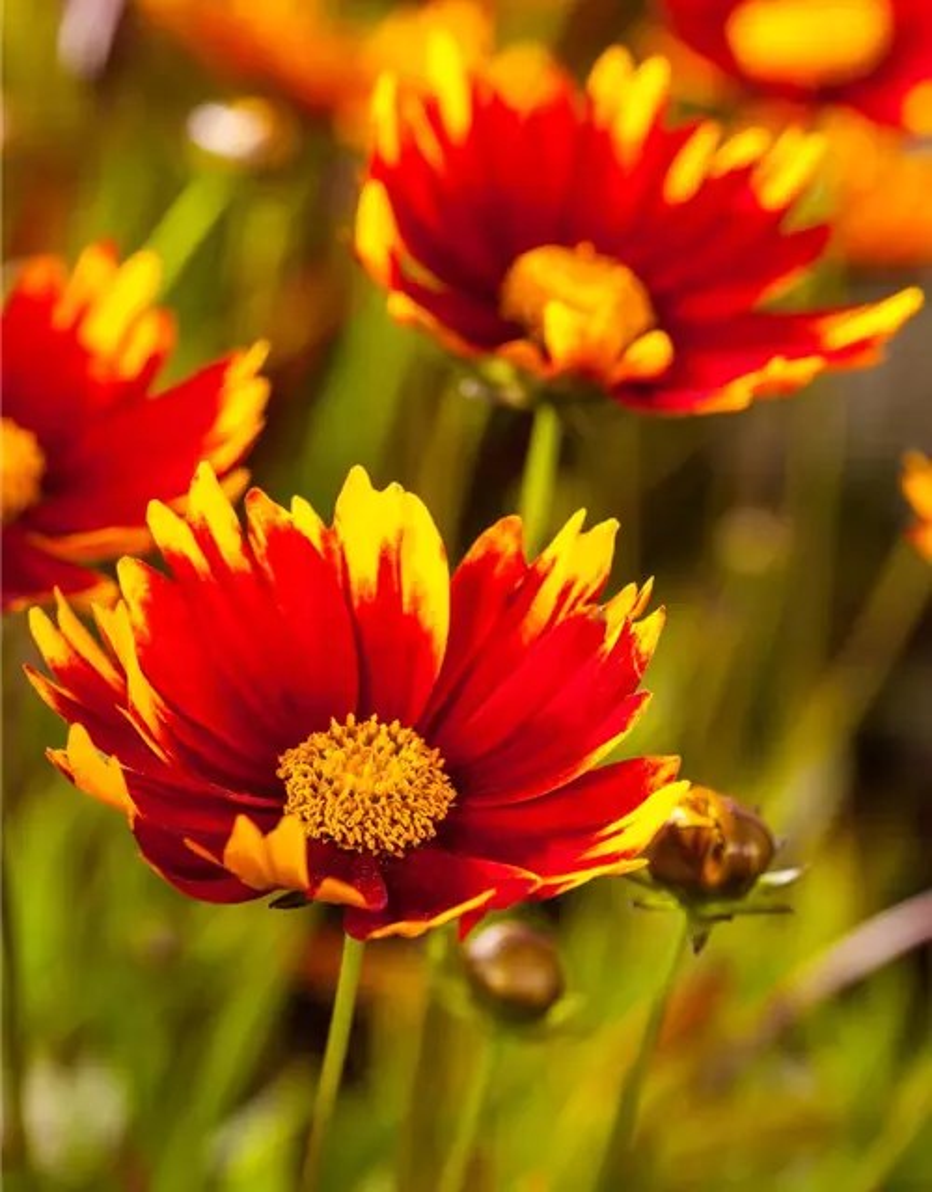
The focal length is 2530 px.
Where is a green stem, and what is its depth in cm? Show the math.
Pixel: (640, 1071)
Opposite edges: (603, 1191), (685, 915)
Size in the image = √((685 - 603)² + (1191 - 915)²) = 288 px
Real size ≈ 2.2 cm
Depth = focal length · real size / size in the image = 2530 · 2.2 / 288 = 19.3 cm
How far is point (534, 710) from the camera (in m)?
0.167
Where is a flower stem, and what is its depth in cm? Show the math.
Pixel: (332, 1060)
Opposite edges: (308, 1191), (356, 941)
Size in the image = √((356 - 308)² + (1191 - 941)²) = 255 px
Real size ≈ 1.6 cm
Depth = focal length · real size / size in the image = 2530 · 1.6 / 255 = 15.9 cm
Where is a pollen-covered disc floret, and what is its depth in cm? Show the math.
Pixel: (368, 786)
Opposite edges: (278, 772), (452, 801)
Size in the image = √((452 - 278)² + (801 - 772)²) = 176 px
Real size ≈ 1.2 cm
Depth = focal length · real size / size in the image = 2530 · 1.2 / 176 = 17.2 cm
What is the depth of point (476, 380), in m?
0.202
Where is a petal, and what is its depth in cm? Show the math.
Pixel: (394, 595)
Opposite edges: (360, 468), (409, 723)
Size in the image = √((409 - 360)² + (723 - 468)²) = 260 px
Real size ≈ 1.7 cm
Depth = focal length · real size / size in the image = 2530 · 1.7 / 260 = 16.5 cm
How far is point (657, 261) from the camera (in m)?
0.211
